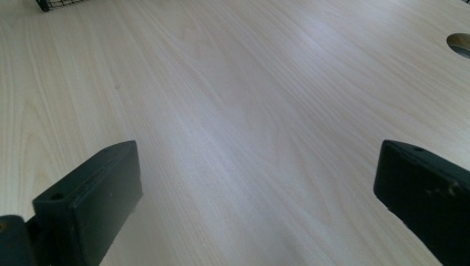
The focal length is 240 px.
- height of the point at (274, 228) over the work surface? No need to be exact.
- 0 cm
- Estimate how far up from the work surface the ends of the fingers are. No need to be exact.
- 7 cm
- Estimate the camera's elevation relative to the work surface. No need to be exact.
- 17 cm
